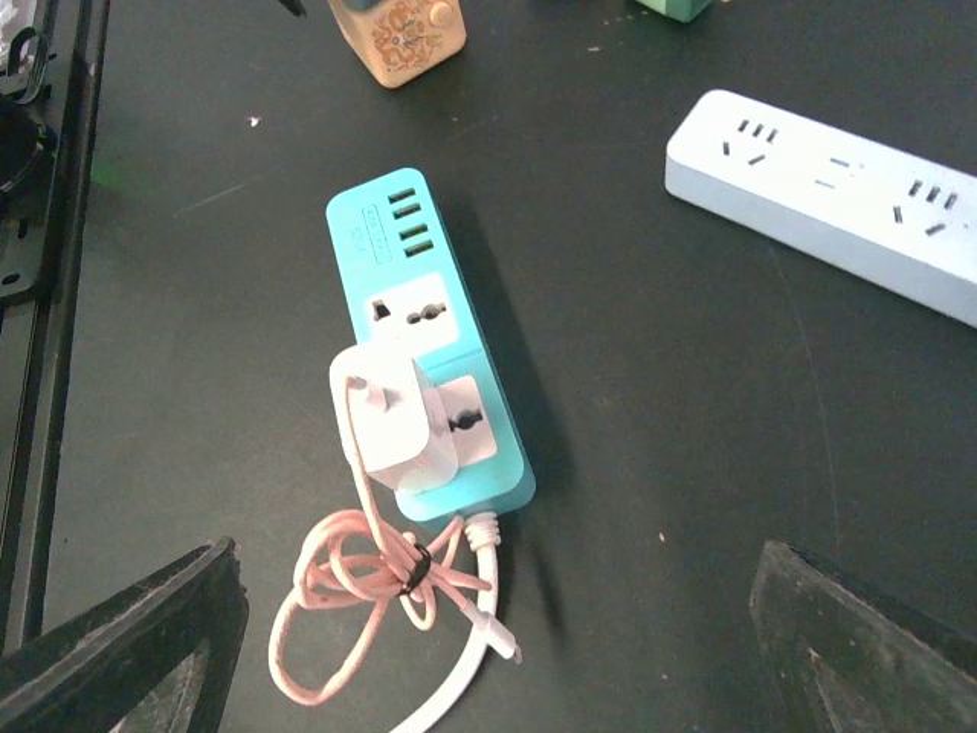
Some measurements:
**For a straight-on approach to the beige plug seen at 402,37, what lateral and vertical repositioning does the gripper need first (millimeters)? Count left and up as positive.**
(+51, +92)

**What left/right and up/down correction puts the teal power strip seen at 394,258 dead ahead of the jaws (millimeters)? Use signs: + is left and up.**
(+44, +1)

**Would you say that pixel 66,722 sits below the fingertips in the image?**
yes

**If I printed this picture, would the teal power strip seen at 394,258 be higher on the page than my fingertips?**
yes

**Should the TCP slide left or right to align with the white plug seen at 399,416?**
left

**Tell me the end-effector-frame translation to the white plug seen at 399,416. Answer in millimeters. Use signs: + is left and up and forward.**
(+30, -21, +86)

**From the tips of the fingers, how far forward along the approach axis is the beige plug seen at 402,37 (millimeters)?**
289

